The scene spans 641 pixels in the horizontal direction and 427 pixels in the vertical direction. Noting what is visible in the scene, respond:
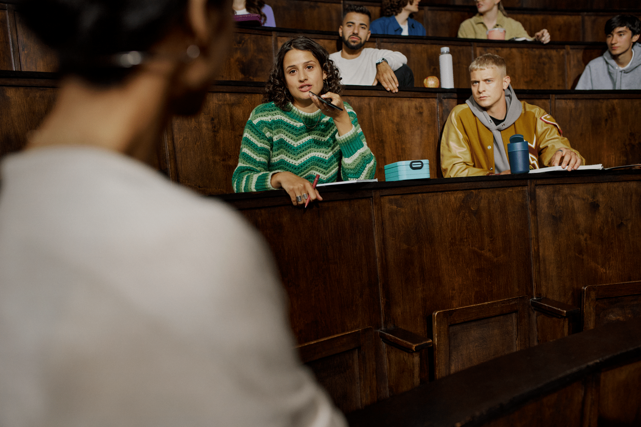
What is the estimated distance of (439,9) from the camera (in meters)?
3.75

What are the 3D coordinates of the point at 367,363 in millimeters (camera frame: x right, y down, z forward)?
(129, 415, 1205)

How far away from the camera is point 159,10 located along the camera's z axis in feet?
0.98

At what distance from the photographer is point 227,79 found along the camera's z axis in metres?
2.30

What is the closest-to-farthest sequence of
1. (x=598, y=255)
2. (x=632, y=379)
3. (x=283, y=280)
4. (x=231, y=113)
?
(x=632, y=379)
(x=283, y=280)
(x=598, y=255)
(x=231, y=113)

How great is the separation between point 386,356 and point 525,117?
1551mm

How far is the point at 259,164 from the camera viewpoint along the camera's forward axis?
1510 mm

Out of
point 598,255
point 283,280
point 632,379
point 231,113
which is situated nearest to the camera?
point 632,379

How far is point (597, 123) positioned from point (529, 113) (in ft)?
1.59

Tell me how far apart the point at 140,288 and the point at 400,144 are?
6.60 ft

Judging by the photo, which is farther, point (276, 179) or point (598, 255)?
point (598, 255)

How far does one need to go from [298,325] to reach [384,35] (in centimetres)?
227

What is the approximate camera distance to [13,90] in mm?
1436

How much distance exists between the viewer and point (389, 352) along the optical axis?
4.04 ft

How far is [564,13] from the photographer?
12.6 feet

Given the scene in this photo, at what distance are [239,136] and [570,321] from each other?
55.2 inches

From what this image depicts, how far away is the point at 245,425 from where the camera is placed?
26 centimetres

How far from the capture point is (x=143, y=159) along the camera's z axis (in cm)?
34

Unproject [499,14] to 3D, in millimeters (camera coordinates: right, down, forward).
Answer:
(1431, -1593, 3502)

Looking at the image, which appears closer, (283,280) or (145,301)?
(145,301)

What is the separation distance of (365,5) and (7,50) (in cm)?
256

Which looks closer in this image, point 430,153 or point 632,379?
point 632,379

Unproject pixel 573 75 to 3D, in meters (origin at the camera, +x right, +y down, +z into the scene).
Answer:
(1.83, -1.00, 3.16)
